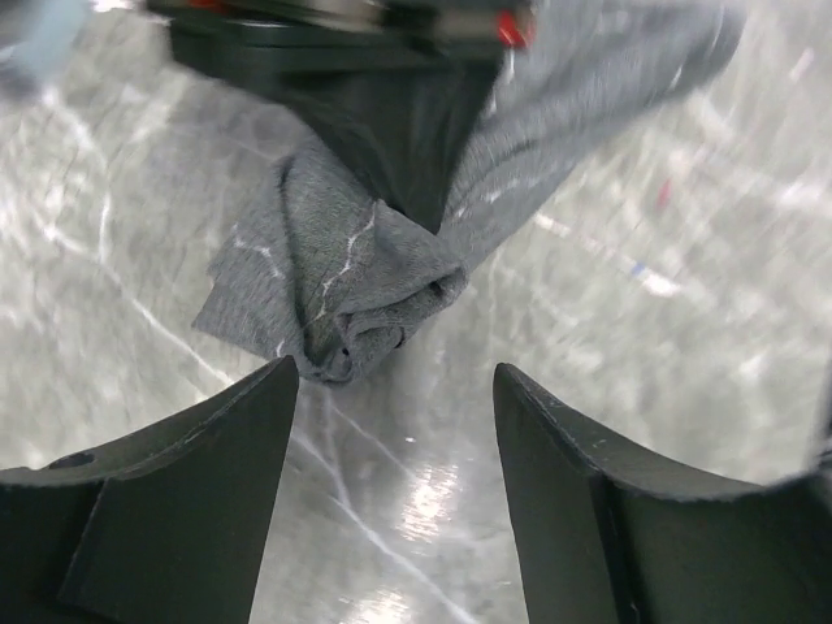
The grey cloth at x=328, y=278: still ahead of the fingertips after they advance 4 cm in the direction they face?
Yes
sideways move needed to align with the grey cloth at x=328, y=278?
Left 3 cm
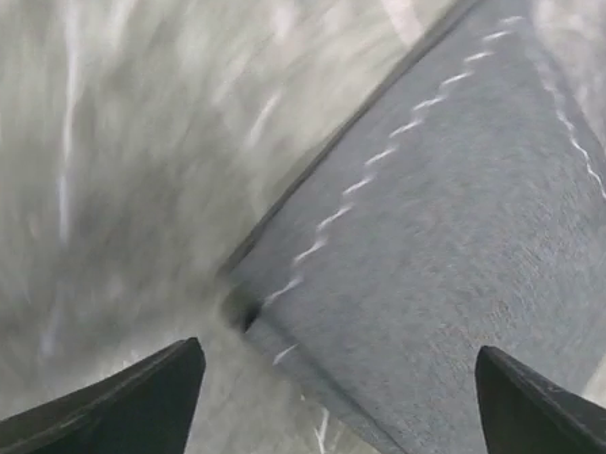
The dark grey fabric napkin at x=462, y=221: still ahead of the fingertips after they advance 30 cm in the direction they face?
No
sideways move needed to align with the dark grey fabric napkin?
Right 6 cm
